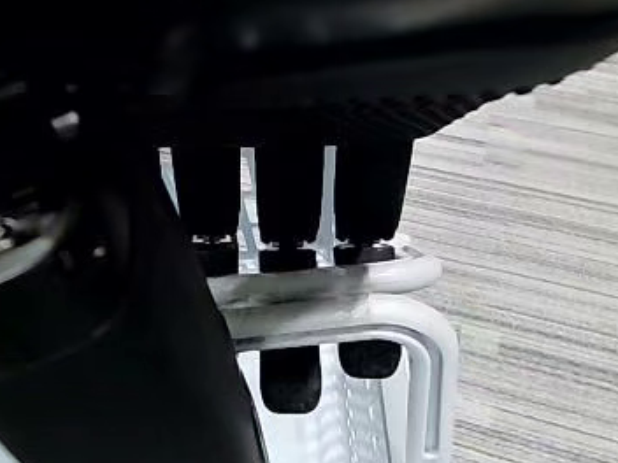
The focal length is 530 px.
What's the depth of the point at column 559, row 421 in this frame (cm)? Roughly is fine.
68 cm.
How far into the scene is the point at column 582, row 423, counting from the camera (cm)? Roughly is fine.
68 cm.
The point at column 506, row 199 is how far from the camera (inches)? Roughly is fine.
39 in.
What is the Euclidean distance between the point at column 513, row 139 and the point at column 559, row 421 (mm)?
588 mm.
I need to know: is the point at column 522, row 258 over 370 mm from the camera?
Yes.
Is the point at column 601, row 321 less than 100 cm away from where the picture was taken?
Yes.
